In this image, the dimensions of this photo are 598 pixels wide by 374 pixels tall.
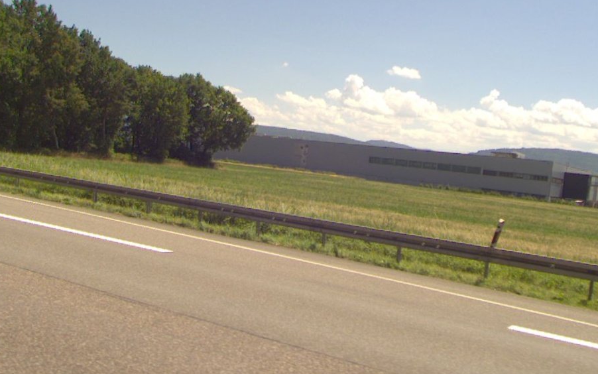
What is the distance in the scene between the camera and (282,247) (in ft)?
51.4

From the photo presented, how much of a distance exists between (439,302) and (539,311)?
1.83 m

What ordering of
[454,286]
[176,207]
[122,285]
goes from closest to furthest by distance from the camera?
[122,285] < [454,286] < [176,207]

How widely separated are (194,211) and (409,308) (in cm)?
1210

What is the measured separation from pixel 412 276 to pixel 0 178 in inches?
733

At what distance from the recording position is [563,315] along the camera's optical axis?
33.7 feet

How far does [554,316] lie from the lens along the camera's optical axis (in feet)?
33.1

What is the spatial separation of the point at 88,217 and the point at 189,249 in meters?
5.36

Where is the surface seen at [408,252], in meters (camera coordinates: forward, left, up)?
(16.50, -2.75, -1.57)

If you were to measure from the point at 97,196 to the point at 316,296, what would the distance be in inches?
502

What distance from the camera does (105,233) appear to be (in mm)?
13422

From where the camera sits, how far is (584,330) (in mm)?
9212

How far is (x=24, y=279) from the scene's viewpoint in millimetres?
7512

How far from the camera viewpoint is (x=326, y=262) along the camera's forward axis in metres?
13.4

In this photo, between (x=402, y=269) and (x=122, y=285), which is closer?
(x=122, y=285)

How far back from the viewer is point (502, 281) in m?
14.0

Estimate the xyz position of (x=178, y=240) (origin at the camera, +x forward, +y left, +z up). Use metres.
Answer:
(13.87, 2.55, -1.09)

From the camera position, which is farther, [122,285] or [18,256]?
[18,256]

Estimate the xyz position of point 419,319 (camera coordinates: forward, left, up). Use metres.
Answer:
(8.37, -1.54, -1.62)

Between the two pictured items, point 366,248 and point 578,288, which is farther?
point 366,248

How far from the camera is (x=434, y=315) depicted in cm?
880

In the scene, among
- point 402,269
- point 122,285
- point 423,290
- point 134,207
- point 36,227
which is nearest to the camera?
point 122,285

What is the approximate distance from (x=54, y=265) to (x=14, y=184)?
17634 mm
